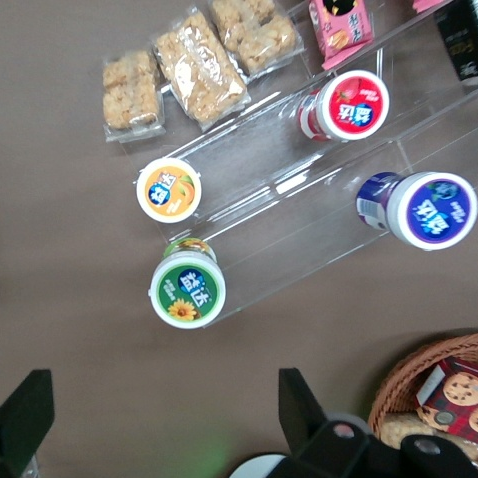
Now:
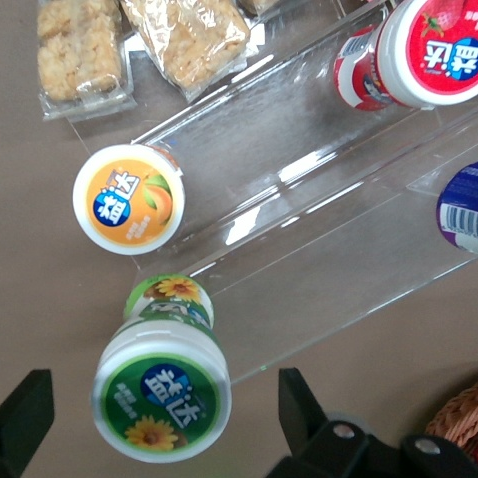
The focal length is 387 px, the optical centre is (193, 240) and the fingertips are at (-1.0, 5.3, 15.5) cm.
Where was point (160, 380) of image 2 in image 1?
[188, 278]
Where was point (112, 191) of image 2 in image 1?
[160, 184]
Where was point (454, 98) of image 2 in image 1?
[358, 136]
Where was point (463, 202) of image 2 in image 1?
[366, 196]
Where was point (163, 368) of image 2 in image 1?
[190, 271]
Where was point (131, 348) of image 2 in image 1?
[173, 261]
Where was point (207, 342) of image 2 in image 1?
[213, 263]
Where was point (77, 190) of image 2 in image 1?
[139, 183]
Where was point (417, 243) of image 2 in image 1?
[345, 223]
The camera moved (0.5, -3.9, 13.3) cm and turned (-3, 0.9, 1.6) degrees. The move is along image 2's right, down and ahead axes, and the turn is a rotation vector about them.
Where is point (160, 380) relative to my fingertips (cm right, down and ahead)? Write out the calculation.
Same point in image 1: (188, 278)
Lens distortion: small
Without the rotation = (188, 278) rotated by (3, -0.9, -1.6) degrees = (183, 258)
Parallax in y = 258 - 380 = -122 px
Pixels from centre = 258 - 240 = 18 px
Depth = (focal length × move down - pixels from centre × move ahead) / parallax = (387 × (-3.9) - 18 × 13.3) / (-122) = (-1509.3 - 239.4) / (-122) = -1748.7 / (-122) = 14.3 cm
Right of the camera = (x - centre x) × depth / focal length = (160 - 193) × 14.3 / 387 = -1.2 cm
Down from the camera = (y - centre y) × depth / focal length = (380 - 240) × 14.3 / 387 = 5.2 cm
Offset = (right, down, depth) - fingertips = (-1.2, 5.2, 14.3) - (-1.0, 5.3, 15.5) = (-0.2, -0.1, -1.2) cm
Between the fingers? yes
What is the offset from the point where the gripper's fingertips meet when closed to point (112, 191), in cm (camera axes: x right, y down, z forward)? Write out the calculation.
Same point in image 1: (160, 184)
Lens distortion: small
Without the rotation = (160, 184) rotated by (3, -0.9, -1.6) degrees = (152, 164)
Parallax in x = 152 - 112 = 40 px
Pixels from centre = 152 - 193 = -41 px
Depth = (focal length × move right - pixels from centre × move ahead) / parallax = (387 × 0.5 - (-41) × 13.3) / 40 = (193.5 - (-545.3)) / 40 = 738.8 / 40 = 18.5 cm
Right of the camera = (x - centre x) × depth / focal length = (112 - 193) × 18.5 / 387 = -3.9 cm
Down from the camera = (y - centre y) × depth / focal length = (191 - 240) × 18.5 / 387 = -2.3 cm
Offset = (right, down, depth) - fingertips = (-3.9, -2.3, 18.5) - (-1.0, 5.3, 15.5) = (-2.9, -7.6, 3.0) cm
Between the fingers? no
